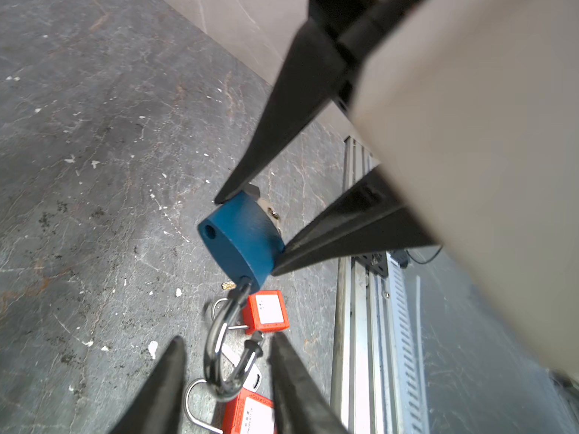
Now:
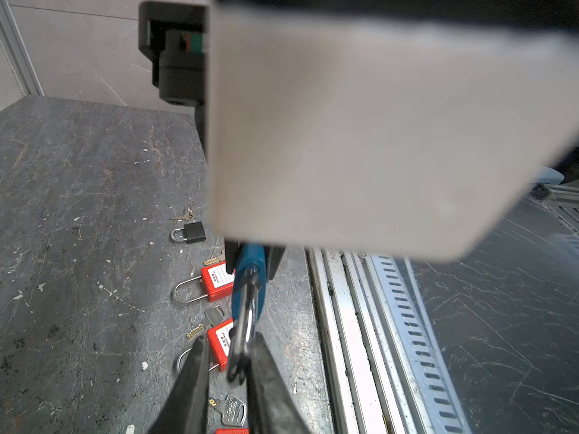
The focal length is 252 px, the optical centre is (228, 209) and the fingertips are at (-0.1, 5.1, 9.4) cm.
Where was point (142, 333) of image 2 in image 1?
[182, 261]
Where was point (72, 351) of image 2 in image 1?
[113, 242]
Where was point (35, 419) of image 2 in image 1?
[63, 289]
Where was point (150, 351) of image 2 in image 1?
[186, 281]
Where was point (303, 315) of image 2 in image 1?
[325, 321]
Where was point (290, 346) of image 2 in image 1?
[308, 343]
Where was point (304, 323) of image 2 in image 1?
[325, 329]
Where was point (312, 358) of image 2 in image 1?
[324, 363]
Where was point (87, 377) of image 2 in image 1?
[123, 275]
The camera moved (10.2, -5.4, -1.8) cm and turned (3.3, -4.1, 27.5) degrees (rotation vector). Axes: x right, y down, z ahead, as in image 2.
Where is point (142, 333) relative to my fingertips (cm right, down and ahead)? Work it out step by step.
Same point in image 1: (182, 261)
Lens distortion: small
With the camera's turn undone = (182, 261) rotated by (-3.3, 4.1, -27.5) degrees = (232, 287)
Parallax in x = 232 − 142 = 90 px
Pixels from centre = 232 − 228 = 4 px
Depth = (focal length × move right − pixels from centre × move ahead) / parallax = (252 × 10.2 − 4 × (-1.8)) / 90 = (2570.4 − (-7.2)) / 90 = 2577.6 / 90 = 28.6 cm
Right of the camera ≈ -9.8 cm
Down from the camera ≈ 13.2 cm
From the fingertips = (right, down, depth) − fingertips = (-9.8, 13.2, 28.6) − (-0.1, 5.1, 9.4) = (-9.7, 8.1, 19.2) cm
Is that point where the fingertips would close? no
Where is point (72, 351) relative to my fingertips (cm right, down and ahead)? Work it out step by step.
Same point in image 1: (113, 242)
Lens distortion: small
With the camera's turn undone = (113, 242) rotated by (-3.3, 4.1, -27.5) degrees = (163, 300)
Parallax in x = 163 − 72 = 91 px
Pixels from centre = 163 − 228 = -65 px
Depth = (focal length × move right − pixels from centre × move ahead) / parallax = (252 × 10.2 − (-65) × (-1.8)) / 91 = (2570.4 − 117) / 91 = 2453.4 / 91 = 27.0 cm
Right of the camera ≈ -16.8 cm
Down from the camera ≈ 14.3 cm
From the fingertips = (right, down, depth) − fingertips = (-16.8, 14.3, 27.0) − (-0.1, 5.1, 9.4) = (-16.7, 9.2, 17.6) cm
Is that point where the fingertips would close? no
